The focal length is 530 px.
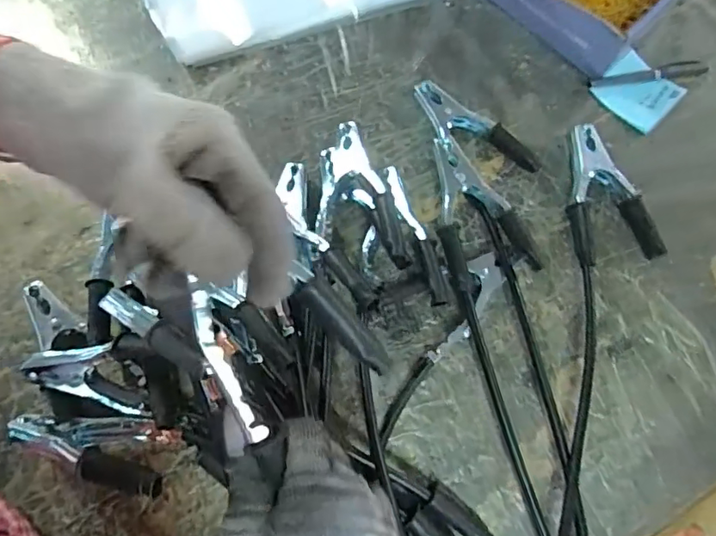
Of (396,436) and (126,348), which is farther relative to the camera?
(396,436)

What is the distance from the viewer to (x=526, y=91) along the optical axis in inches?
22.12

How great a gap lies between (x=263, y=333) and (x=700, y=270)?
0.416 meters

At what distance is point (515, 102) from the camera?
55.6cm

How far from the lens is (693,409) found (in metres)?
0.470

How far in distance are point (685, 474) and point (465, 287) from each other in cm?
24.6

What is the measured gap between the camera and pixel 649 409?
471mm

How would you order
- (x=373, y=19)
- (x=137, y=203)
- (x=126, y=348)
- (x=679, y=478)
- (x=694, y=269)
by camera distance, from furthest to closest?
(x=373, y=19) → (x=694, y=269) → (x=679, y=478) → (x=126, y=348) → (x=137, y=203)

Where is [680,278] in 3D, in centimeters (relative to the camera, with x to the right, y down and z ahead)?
(30.6, 1.0, 50.1)

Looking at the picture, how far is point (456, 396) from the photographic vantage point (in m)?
0.470

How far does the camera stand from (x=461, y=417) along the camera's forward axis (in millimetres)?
466

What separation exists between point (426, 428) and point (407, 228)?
184 mm

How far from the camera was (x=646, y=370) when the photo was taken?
48.0cm

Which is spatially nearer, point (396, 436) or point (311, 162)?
point (396, 436)

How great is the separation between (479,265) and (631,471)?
21.7cm

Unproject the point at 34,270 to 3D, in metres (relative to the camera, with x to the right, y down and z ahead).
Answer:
(-0.302, 0.002, 0.495)

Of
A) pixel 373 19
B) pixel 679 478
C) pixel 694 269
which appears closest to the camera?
pixel 679 478

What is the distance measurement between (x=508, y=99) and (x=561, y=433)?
1.106 feet

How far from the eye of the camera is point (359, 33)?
578 millimetres

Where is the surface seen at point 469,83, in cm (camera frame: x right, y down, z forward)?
(12.0, -19.9, 56.0)

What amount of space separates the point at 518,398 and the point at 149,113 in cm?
38.2

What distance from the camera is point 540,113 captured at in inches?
21.83

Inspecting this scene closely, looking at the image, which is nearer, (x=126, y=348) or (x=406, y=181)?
(x=126, y=348)
